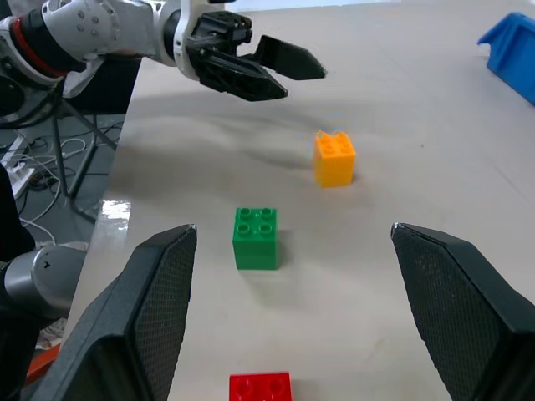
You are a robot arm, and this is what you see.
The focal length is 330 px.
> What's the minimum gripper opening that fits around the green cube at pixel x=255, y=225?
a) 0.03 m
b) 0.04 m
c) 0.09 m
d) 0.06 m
a
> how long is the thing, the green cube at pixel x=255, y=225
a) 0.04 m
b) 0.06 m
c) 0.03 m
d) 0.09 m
a
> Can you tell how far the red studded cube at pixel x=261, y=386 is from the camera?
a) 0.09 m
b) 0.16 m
b
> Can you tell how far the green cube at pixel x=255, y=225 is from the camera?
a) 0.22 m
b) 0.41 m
a
